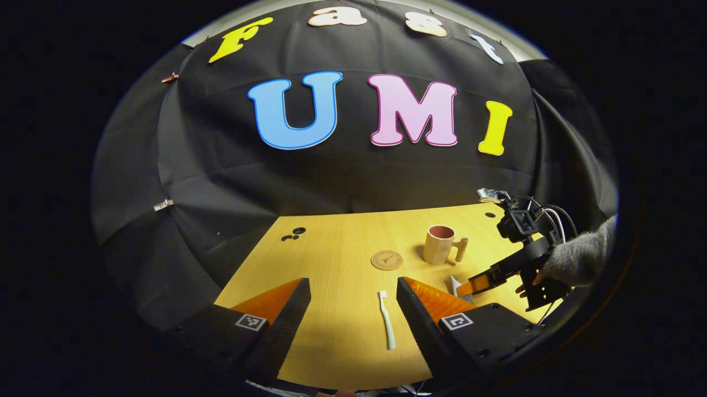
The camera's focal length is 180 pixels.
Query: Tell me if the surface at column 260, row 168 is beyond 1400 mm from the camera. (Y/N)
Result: N.
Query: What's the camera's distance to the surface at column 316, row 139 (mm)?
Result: 565 mm.
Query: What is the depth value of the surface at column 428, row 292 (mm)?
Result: 107 mm.
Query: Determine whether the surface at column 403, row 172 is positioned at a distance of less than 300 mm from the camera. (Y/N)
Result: N.
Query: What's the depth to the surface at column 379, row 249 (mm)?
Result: 538 mm.
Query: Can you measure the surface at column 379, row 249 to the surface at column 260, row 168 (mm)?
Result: 551 mm.
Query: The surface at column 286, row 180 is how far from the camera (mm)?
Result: 652 mm.
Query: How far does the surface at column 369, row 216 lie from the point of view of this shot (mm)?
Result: 748 mm.
